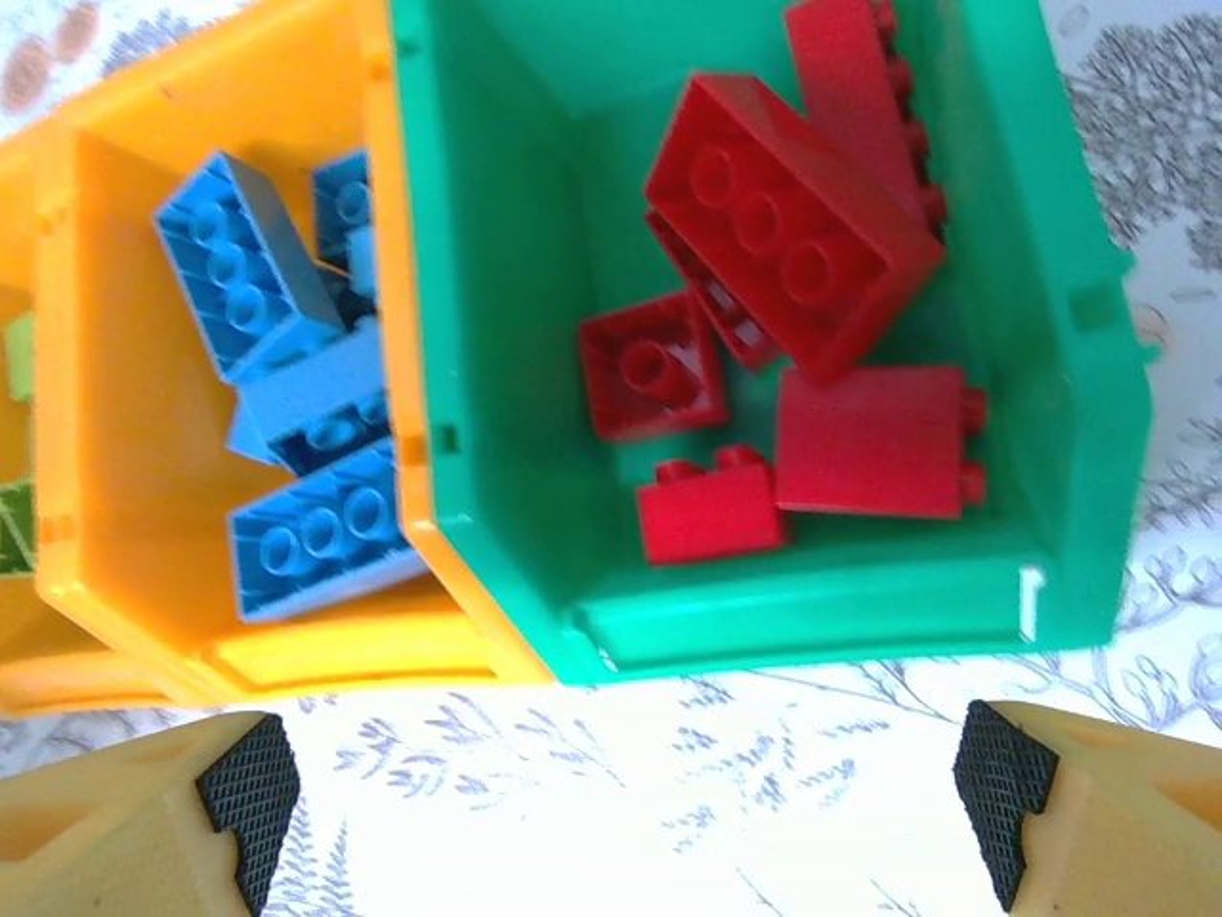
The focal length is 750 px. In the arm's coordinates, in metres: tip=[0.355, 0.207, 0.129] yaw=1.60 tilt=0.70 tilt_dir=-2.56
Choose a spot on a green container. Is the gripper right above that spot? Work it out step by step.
Green container: at (802, 616)
Where the gripper would land: (769, 663)
Gap right in the picture ≈ 0.009 m
Gap up in the picture ≈ 0.011 m
Picture right, in the arm's axes = (cos(yaw), sin(yaw)) = (cos(1.60), sin(1.60)) = (-0.029, 1.000)
Picture up, in the arm's axes = (-sin(yaw), cos(yaw)) = (-1.000, -0.029)
Move = gap right · picture right + gap up · picture up = 0.009 · (-0.029, 1.000) + 0.011 · (-1.000, -0.029) = (-0.011, 0.009) m
New position = tip + move = (0.355, 0.207) + (-0.011, 0.009) = (0.344, 0.216) m
Length of the move = √((-0.011)² + 0.009²) = 0.014 m
Lined up (within 0.02 m)? 0.014 < 0.02, so yes
